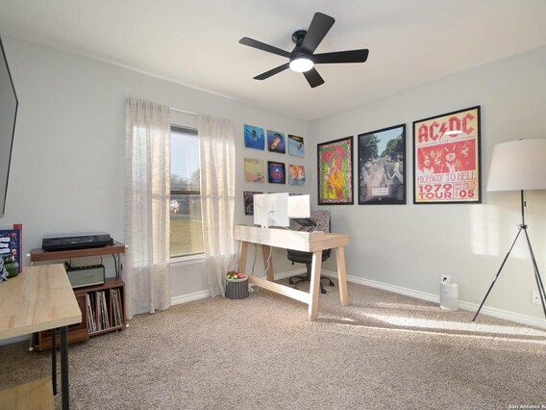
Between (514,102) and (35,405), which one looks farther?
(514,102)

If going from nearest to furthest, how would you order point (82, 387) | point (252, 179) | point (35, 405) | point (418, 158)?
point (35, 405)
point (82, 387)
point (418, 158)
point (252, 179)

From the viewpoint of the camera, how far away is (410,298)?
312 centimetres

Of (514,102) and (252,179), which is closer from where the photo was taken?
(514,102)

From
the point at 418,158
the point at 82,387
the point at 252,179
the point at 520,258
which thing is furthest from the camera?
the point at 252,179

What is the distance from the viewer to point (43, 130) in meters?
2.44

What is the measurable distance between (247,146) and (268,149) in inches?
14.2

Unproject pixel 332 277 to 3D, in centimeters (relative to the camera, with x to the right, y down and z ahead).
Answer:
(90, 110, 406)

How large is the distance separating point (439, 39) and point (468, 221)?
1778 mm

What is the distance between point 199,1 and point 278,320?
2.68 metres

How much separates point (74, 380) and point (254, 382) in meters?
1.13

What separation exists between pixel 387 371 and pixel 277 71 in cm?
244

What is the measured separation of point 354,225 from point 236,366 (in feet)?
8.35

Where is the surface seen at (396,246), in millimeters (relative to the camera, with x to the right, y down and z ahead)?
(1566, 529, 3357)

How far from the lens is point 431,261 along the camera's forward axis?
3.04m

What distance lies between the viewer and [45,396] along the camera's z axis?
1.36 metres

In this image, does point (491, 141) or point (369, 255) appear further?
point (369, 255)

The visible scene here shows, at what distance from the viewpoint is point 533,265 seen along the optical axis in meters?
2.13

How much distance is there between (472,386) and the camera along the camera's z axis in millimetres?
1608

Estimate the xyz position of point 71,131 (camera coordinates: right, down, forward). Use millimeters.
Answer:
(-1828, -670, 2555)

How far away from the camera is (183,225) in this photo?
3.25 metres

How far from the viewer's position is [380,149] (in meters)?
3.51

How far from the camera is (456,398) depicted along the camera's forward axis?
1509 mm
